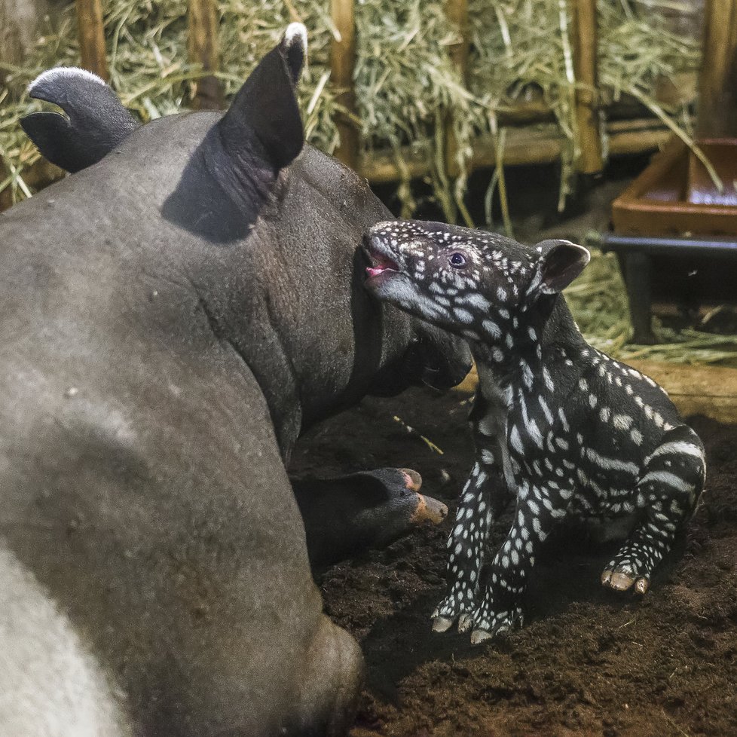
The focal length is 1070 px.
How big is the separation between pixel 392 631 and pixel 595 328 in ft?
9.19

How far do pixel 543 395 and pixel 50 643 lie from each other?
1438 millimetres

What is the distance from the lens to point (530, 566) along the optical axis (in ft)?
9.49

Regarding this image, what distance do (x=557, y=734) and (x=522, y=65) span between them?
156 inches

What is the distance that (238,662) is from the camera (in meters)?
2.23

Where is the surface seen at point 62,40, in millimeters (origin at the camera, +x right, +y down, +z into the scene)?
(-1466, -1574, 5113)

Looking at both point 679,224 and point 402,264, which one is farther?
point 679,224

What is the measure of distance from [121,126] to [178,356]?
95 cm

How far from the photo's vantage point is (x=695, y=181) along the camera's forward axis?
5.34 metres

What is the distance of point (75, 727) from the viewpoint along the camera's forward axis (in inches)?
80.3

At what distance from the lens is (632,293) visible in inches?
192

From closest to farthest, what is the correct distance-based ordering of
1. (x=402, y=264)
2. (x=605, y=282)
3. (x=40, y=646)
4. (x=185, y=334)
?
1. (x=40, y=646)
2. (x=185, y=334)
3. (x=402, y=264)
4. (x=605, y=282)

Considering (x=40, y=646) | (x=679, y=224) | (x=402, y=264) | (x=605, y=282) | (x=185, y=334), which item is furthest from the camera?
(x=605, y=282)

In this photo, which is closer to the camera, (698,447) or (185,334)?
(185,334)

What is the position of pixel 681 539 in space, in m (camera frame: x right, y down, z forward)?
(0.97, 0.53, 3.29)

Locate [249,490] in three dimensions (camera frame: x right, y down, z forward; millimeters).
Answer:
(-262, 270, 2352)

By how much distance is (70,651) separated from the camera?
6.70 ft

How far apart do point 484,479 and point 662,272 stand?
90.8 inches

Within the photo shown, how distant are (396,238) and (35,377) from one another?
3.65 ft

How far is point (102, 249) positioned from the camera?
2.37 meters

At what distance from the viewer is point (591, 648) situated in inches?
110

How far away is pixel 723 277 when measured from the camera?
16.0ft

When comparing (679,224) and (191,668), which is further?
(679,224)
